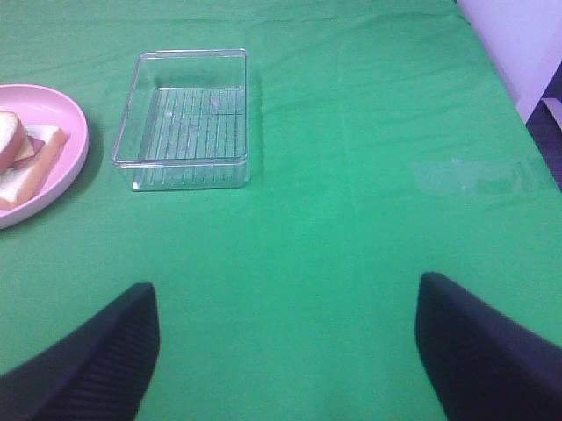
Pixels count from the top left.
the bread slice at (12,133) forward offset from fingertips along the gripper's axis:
33.7 cm
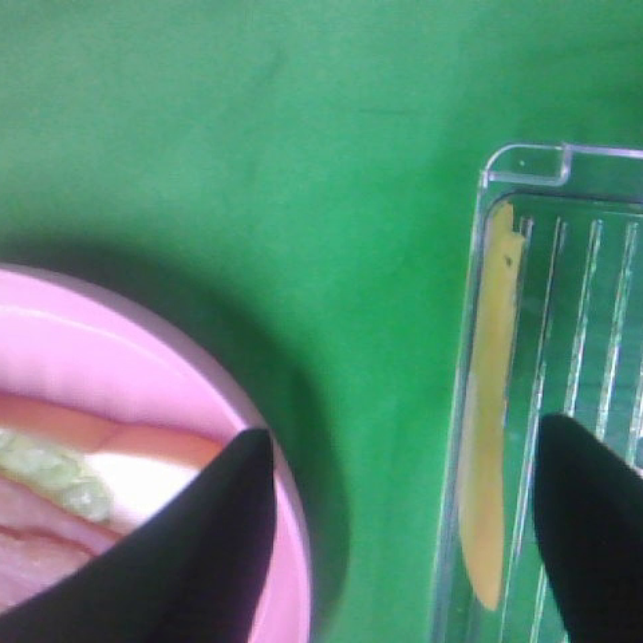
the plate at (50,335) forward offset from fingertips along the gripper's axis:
11.4 cm
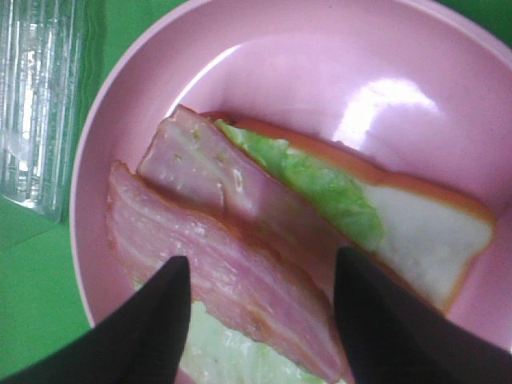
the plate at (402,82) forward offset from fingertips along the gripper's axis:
4.2 cm
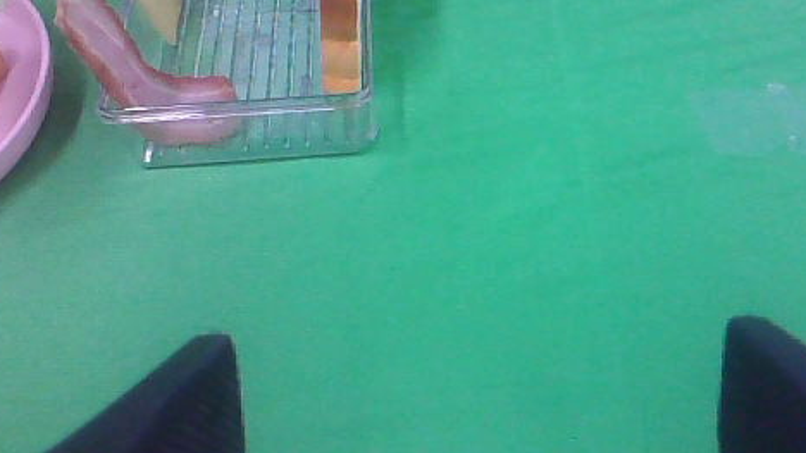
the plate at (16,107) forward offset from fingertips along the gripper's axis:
35.6 cm
